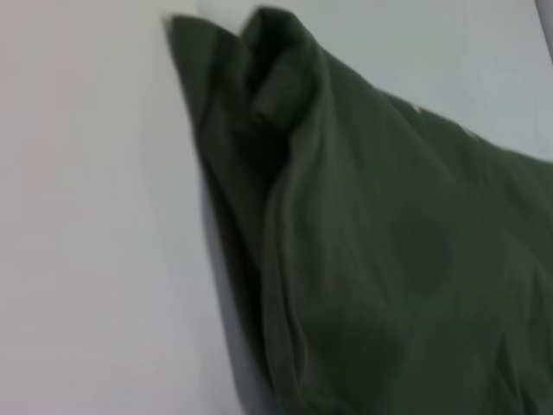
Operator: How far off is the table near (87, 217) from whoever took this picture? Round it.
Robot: 0.17 m
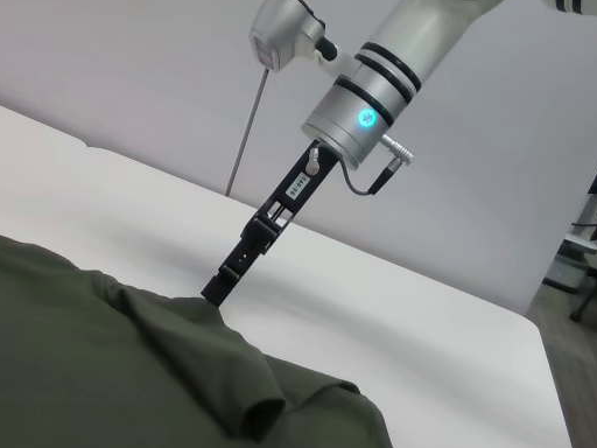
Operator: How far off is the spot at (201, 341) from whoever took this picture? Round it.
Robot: 0.48 m
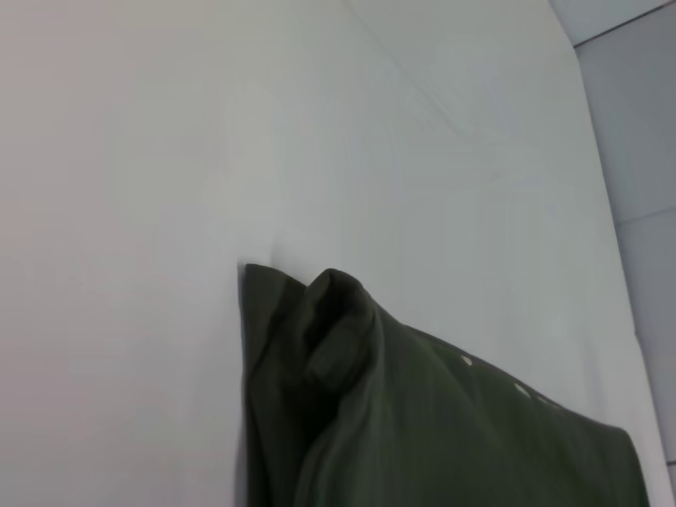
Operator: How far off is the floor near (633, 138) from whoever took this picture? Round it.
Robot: 1.09 m
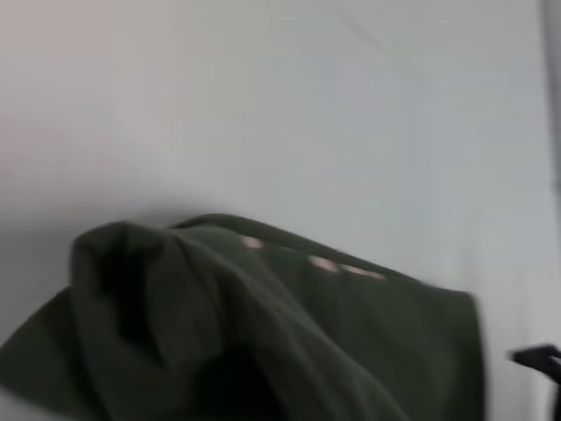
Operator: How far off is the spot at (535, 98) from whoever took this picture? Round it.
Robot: 0.83 m
